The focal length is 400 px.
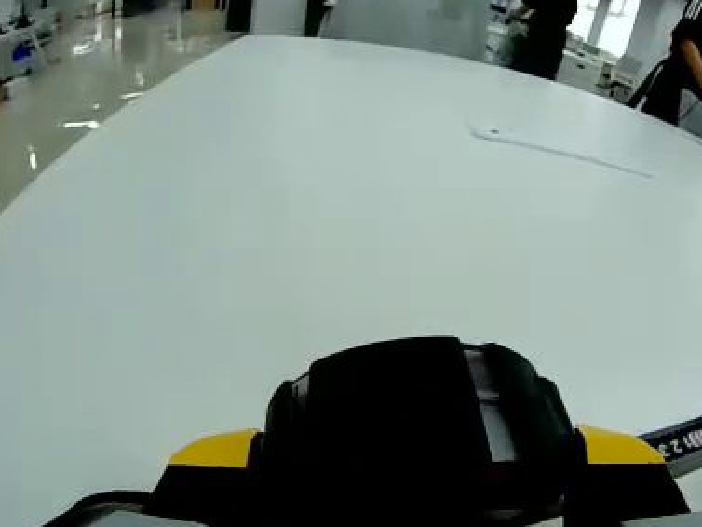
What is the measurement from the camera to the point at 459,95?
0.58m

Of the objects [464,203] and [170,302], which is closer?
[170,302]

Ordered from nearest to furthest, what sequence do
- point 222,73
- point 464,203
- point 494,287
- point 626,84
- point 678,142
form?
point 494,287, point 464,203, point 222,73, point 678,142, point 626,84

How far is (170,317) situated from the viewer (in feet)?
0.62

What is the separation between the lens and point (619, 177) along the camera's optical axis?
0.41 meters

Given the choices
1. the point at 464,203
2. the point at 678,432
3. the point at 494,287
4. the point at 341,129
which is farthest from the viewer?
the point at 341,129

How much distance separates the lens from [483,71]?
0.82m

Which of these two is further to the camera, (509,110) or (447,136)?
(509,110)

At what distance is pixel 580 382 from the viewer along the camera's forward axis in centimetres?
17.3

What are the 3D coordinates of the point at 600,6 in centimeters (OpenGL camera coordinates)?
(353.3, 395.1, -409.1)

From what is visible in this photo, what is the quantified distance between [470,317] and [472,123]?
13.67 inches

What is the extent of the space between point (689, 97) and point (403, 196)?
4.492 feet

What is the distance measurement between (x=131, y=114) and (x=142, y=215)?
23.7 cm

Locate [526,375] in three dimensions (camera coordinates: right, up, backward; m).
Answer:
(0.038, -0.026, -0.080)

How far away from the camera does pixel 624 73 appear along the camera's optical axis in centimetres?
357.6

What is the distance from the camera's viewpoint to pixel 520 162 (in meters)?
0.39

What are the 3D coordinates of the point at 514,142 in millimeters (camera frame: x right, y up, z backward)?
(199, 152, -442)

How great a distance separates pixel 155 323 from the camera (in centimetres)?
18.4

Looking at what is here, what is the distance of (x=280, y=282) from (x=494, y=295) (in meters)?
0.12

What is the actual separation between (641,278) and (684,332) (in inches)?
2.39

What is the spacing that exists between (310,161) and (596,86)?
4.50 metres

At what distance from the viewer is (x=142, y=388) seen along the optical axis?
0.509 feet

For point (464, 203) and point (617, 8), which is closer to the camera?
point (464, 203)
